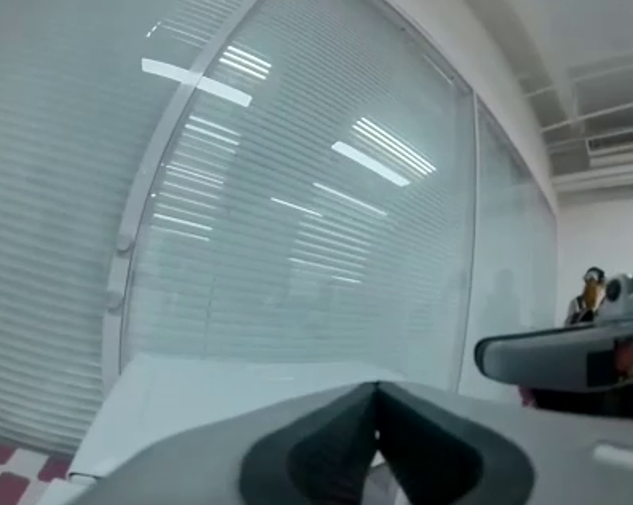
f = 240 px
Prompt: Depth comparison between point (453, 109) and point (206, 102): which is farther?
A) point (453, 109) B) point (206, 102)
Response: A

Prompt: What depth would a depth sensor at the camera report for point (149, 316)?
A) 29 cm B) 43 cm C) 20 cm
Response: B

Prompt: If you measured straight from point (206, 102) to point (393, 260) with a ruler, what would you get?
A) 115 cm B) 68 cm
Response: B

Prompt: From where this photo was taken, how far away is point (393, 260)?
A) 36 cm B) 156 cm C) 75 cm
Response: C

Prompt: Depth reading at point (445, 239)?
A) 90 cm B) 41 cm
Response: A

Prompt: depth of point (570, 258)
A) 69 cm B) 39 cm C) 119 cm D) 208 cm
Response: D

Prompt: Estimate the distance from the camera to point (383, 303).
A) 25 cm B) 72 cm C) 123 cm D) 42 cm
Response: B

Prompt: Could you tell me how far apart point (149, 316) and point (453, 109) really are?
A) 75 cm B) 38 cm C) 301 cm D) 150 cm
Response: D

